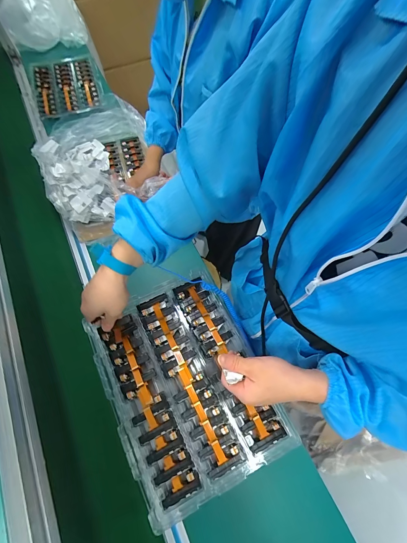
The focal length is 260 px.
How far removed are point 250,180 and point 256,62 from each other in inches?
4.70

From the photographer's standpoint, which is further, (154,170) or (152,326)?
(154,170)

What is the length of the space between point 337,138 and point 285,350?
0.341 meters

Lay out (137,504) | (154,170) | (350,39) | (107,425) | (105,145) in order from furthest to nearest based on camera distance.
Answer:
(105,145)
(154,170)
(107,425)
(137,504)
(350,39)

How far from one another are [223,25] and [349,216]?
445mm

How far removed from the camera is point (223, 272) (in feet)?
4.047

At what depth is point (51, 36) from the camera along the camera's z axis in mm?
1237

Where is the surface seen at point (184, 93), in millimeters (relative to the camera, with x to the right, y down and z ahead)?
(-44, -414, 637)

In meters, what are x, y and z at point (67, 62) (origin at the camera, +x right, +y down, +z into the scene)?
(-0.612, -0.931, 1.232)

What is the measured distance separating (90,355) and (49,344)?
116 mm

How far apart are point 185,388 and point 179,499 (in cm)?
16.5

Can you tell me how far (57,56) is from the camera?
1.226 m

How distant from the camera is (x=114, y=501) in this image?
61.2 centimetres

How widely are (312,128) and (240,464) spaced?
1.606ft

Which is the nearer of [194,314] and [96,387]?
[194,314]

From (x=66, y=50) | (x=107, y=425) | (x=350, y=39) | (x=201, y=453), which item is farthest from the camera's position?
(x=66, y=50)

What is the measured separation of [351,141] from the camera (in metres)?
0.217

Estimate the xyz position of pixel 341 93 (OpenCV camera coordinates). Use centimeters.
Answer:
(10.8, -13.8, 21.2)

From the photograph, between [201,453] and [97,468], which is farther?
[97,468]

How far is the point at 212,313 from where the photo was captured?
542 mm

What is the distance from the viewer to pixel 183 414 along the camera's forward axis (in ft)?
1.469

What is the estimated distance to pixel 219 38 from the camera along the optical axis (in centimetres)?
48.5

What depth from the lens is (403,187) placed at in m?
0.198
